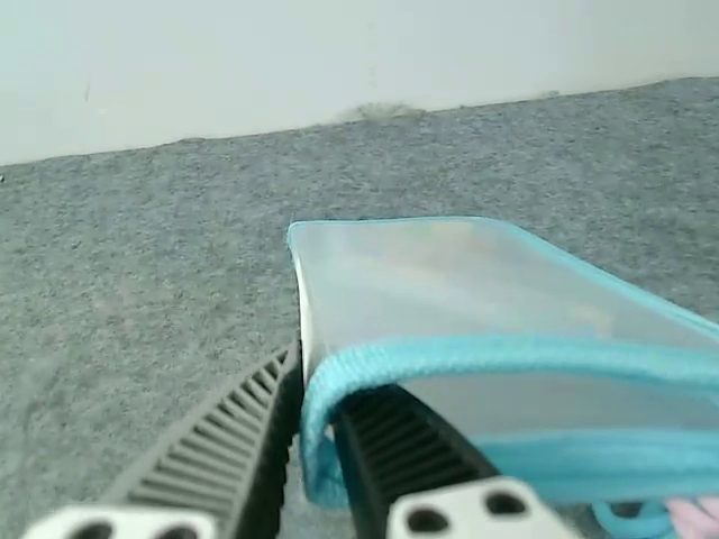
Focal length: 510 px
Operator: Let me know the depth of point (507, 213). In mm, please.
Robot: About 278 mm.
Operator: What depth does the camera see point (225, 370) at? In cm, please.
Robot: About 22.6 cm.
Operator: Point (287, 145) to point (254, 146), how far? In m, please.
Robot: About 0.023 m.
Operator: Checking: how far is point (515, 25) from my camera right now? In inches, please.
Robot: About 14.0 in.
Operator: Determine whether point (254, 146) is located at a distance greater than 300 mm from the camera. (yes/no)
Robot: Yes.
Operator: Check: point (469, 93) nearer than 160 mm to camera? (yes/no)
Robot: No.
